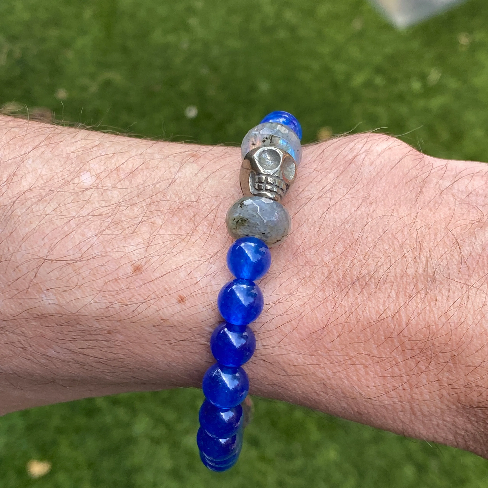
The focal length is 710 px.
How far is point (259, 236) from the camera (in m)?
0.149
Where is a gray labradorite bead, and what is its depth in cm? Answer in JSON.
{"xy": [258, 219], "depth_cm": 14.7}
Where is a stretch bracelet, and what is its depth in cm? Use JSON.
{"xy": [243, 292], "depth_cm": 14.6}
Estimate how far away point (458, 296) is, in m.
0.151
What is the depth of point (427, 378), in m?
0.152
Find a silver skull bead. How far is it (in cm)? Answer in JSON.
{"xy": [267, 173], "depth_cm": 15.1}
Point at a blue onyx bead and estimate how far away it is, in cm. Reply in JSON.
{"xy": [225, 386], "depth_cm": 14.7}
